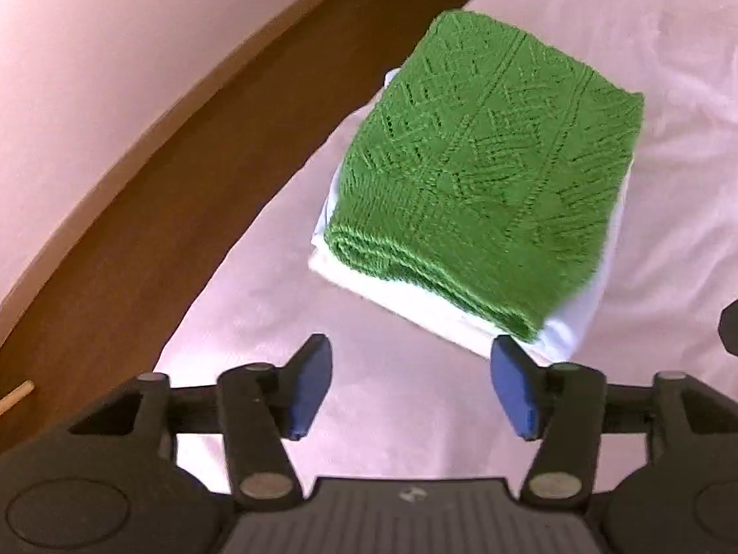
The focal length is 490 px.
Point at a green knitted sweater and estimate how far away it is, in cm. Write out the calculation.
Location: (483, 171)
Edges: (365, 119), (608, 221)
Size in pixels = √((608 − 365)² + (221 − 119)²) = 264 px
Physical size ≈ 20.2 cm
Depth = focal length × physical size ÷ size in pixels = 490 × 20.2 ÷ 264 = 37.5 cm
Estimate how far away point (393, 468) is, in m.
0.33
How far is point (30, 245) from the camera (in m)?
0.95
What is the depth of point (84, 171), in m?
1.05
